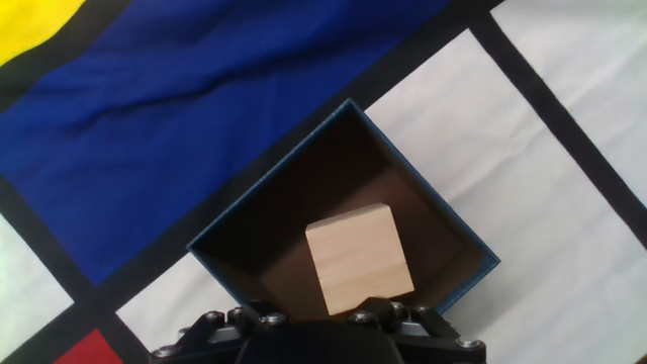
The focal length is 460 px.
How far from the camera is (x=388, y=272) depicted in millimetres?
309

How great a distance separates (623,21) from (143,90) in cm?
38.9

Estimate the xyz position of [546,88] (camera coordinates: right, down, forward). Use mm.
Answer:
(176, -72, 368)

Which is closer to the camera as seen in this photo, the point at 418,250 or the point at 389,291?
the point at 389,291

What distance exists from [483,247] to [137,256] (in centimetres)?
26.4

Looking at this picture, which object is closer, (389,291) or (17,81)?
(389,291)

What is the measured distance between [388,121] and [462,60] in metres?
0.077

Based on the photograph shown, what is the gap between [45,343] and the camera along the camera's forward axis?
1.204ft

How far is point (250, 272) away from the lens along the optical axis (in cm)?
36.5

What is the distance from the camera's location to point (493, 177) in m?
0.368

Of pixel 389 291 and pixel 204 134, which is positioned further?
pixel 204 134

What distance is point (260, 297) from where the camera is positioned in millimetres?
338

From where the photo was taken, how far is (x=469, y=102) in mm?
368

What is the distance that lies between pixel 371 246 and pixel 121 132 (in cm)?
21.9

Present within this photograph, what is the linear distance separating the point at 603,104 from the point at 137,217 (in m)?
0.384

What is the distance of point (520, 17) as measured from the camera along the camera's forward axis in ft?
1.207

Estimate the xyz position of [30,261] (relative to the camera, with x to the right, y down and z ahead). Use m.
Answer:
(-0.237, 0.067, 0.368)

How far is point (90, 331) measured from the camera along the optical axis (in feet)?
1.205

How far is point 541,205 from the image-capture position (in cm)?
36.8

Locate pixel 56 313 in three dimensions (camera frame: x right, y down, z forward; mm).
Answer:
(-217, 109, 367)

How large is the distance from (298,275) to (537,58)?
0.259 m
